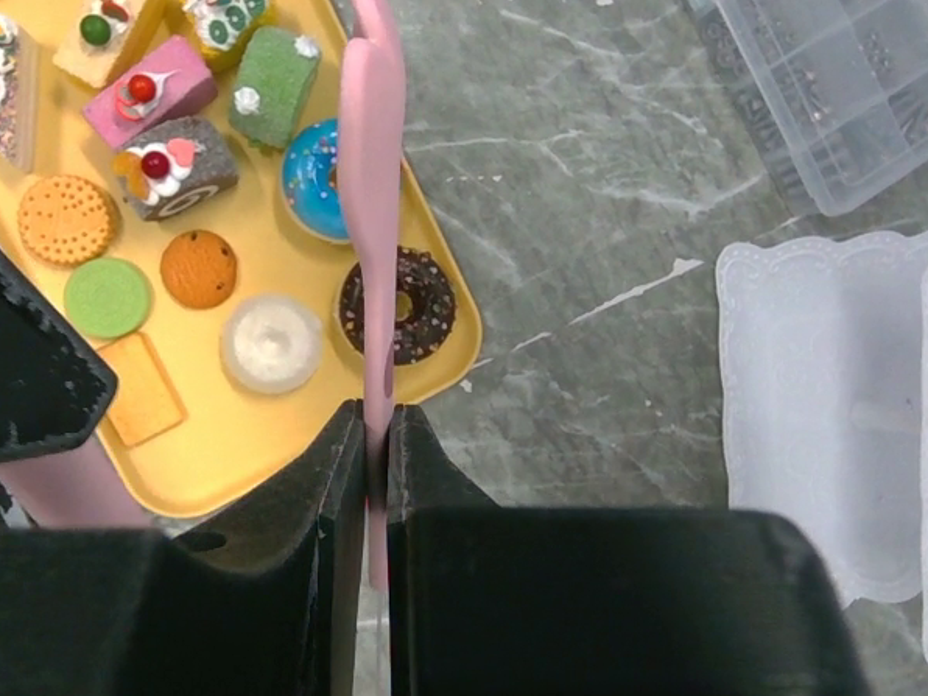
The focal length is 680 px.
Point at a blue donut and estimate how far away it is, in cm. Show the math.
Position in the image: (312, 153)
Endpoints: (307, 129), (317, 236)
Size in the image = √((317 − 307)² + (236 − 129)²) = 107 px
True size ≈ 5.7 cm
Distance from the camera = focal length × true size / size in the image = 680 × 5.7 / 107 = 36.2 cm
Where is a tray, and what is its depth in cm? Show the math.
Position in the image: (816, 295)
Endpoints: (875, 232), (891, 602)
Size in the image = √((891 − 875)² + (602 − 232)²) = 370 px
True size ≈ 24.8 cm
Distance from the camera = focal length × true size / size in the image = 680 × 24.8 / 370 = 45.6 cm
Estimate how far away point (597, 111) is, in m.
0.426
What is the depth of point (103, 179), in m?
0.373
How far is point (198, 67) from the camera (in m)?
0.349
